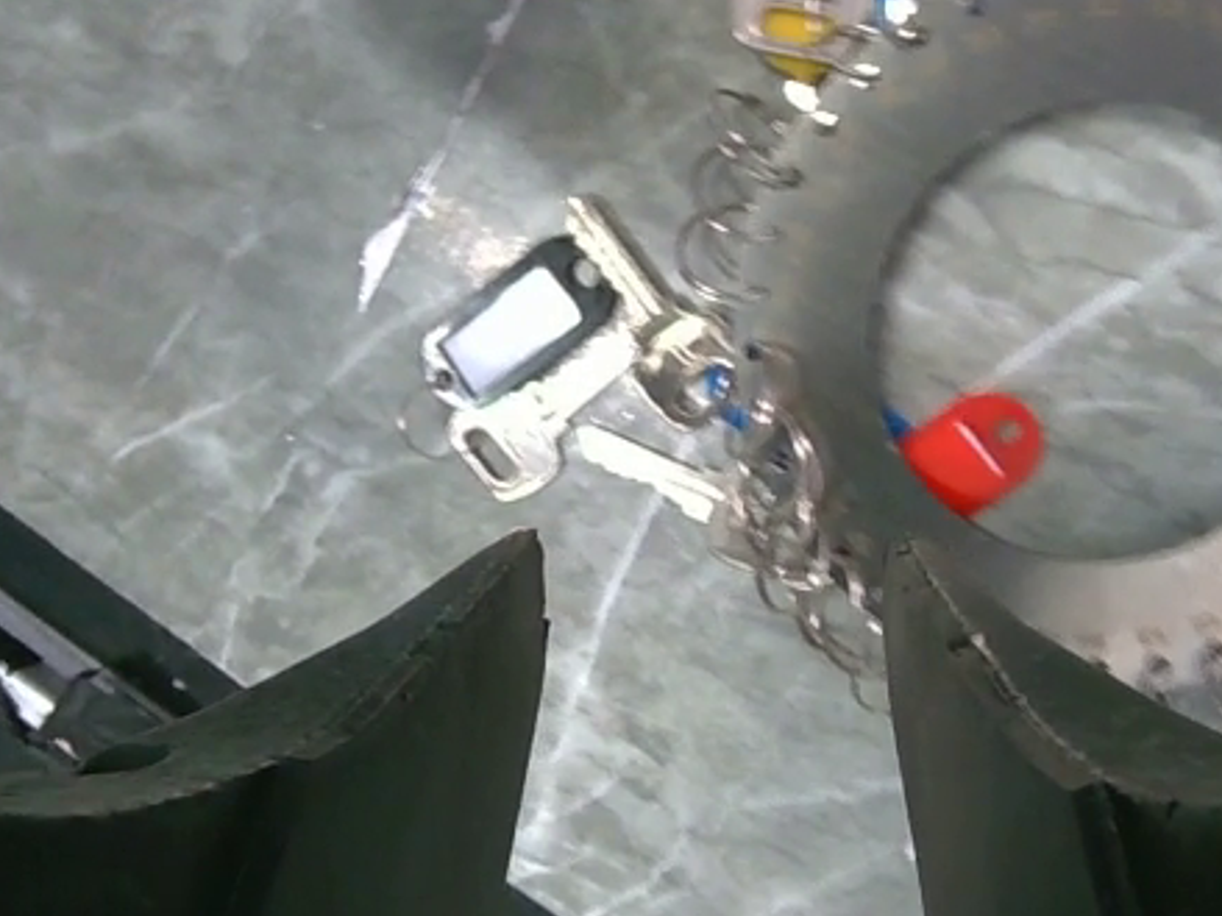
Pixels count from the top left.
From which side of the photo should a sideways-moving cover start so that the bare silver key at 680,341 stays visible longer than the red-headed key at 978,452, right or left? right
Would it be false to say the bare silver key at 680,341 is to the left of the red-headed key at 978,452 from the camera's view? no
